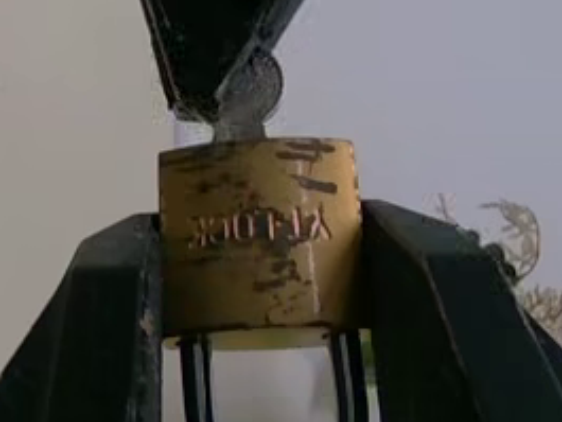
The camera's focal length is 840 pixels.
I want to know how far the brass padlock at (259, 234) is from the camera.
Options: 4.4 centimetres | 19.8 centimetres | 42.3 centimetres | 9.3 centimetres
9.3 centimetres
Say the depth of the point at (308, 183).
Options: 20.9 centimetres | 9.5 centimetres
9.5 centimetres
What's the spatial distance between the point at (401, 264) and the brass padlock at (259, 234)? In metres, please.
0.017 metres
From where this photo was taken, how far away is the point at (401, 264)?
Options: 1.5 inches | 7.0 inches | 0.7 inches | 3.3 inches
3.3 inches
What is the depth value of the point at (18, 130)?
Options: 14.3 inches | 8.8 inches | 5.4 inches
14.3 inches
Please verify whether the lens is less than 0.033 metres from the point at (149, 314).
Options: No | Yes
No
